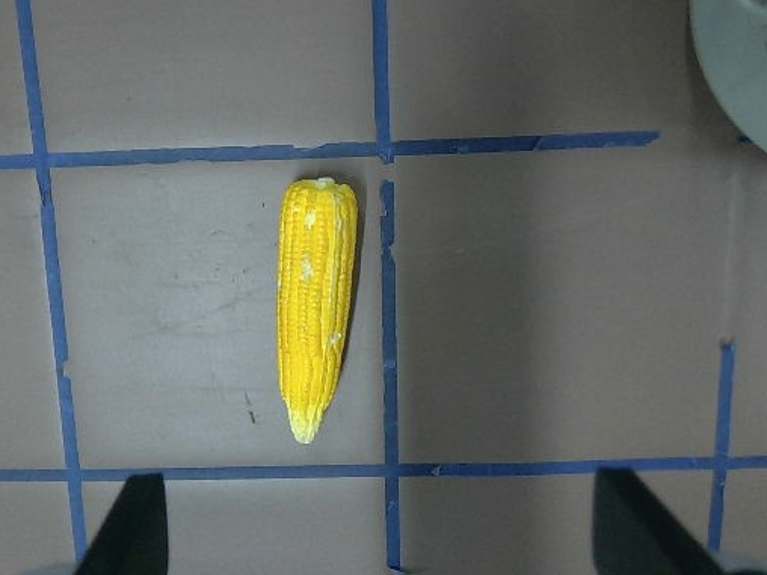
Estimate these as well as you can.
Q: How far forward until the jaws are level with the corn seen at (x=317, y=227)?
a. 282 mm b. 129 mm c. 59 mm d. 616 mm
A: a
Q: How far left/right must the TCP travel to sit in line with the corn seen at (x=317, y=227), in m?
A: left 0.016 m
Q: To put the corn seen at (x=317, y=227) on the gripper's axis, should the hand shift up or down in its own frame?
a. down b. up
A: b
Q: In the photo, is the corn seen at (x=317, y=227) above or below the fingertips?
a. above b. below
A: a
